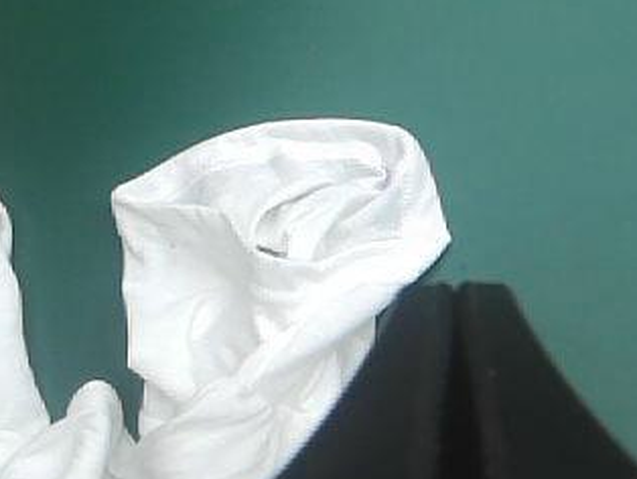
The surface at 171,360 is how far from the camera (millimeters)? Close to 429 mm.
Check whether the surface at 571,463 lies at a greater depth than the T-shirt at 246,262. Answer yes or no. No.
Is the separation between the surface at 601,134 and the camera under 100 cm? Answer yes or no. Yes.
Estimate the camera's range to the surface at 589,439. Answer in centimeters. Depth: 8.6 cm.
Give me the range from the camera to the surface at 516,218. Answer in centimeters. Maybe 42.7 cm.
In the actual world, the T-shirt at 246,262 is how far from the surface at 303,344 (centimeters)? approx 4.2 cm
